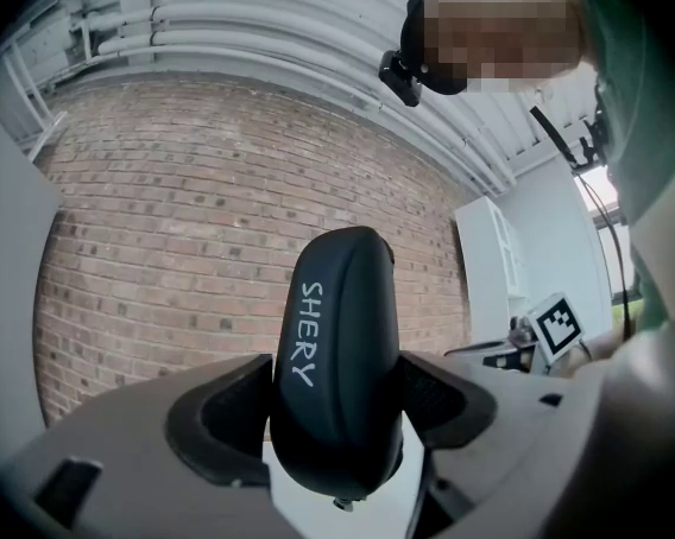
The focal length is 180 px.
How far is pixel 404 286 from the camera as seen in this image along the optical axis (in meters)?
0.86

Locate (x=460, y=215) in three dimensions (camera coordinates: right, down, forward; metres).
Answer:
(0.885, -0.383, 1.114)

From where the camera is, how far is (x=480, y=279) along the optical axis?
0.96 meters

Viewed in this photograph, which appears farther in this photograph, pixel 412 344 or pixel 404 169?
pixel 404 169

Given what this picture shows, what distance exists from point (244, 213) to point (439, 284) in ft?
3.49

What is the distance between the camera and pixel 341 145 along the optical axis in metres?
0.88

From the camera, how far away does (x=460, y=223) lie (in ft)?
3.66

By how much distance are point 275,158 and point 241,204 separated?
0.921 ft

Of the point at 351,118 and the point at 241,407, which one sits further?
the point at 351,118

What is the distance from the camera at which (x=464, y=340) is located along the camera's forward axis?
101.7 cm

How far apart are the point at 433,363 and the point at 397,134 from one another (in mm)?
1648

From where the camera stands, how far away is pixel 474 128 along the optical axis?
1023mm

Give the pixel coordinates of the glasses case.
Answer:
[335,359]

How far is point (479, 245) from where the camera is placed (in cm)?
98.2

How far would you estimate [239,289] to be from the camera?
54.2 centimetres

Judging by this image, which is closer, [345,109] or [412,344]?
[412,344]

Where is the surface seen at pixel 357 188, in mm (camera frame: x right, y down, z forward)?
(100, -412, 853)

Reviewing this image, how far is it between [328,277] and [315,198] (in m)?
0.71
